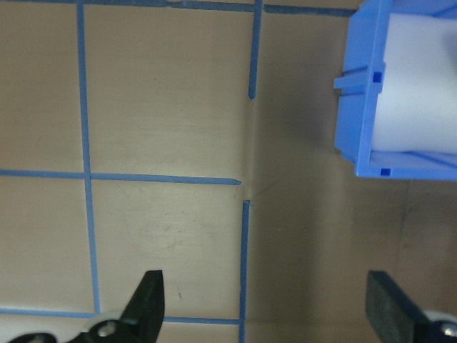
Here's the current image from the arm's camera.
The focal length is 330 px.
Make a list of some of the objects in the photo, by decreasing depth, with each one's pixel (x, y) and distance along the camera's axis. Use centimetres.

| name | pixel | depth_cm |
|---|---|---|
| white foam sheet | [416, 110] | 44.7 |
| blue plastic bin | [360, 83] | 35.4 |

